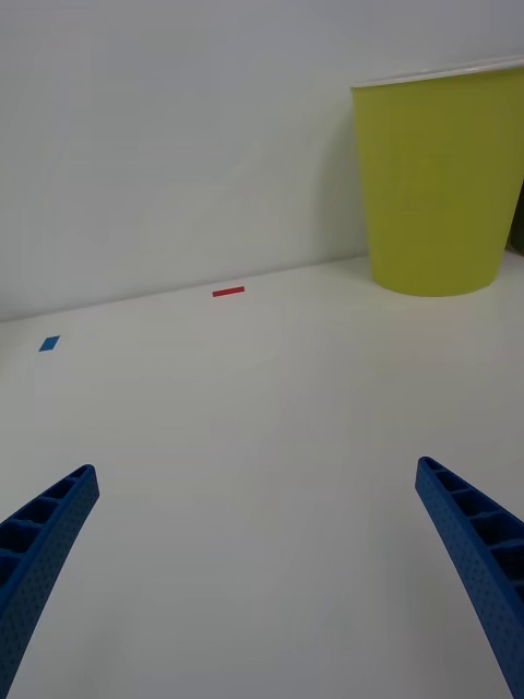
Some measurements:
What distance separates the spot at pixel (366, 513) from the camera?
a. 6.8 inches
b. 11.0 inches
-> b
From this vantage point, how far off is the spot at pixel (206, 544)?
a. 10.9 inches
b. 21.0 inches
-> a
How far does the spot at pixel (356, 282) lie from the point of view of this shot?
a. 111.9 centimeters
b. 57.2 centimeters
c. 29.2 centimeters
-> b
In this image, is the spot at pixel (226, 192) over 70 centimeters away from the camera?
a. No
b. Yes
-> a
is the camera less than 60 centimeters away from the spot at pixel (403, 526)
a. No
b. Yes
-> b
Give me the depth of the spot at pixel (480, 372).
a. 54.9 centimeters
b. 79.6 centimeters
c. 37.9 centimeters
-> c
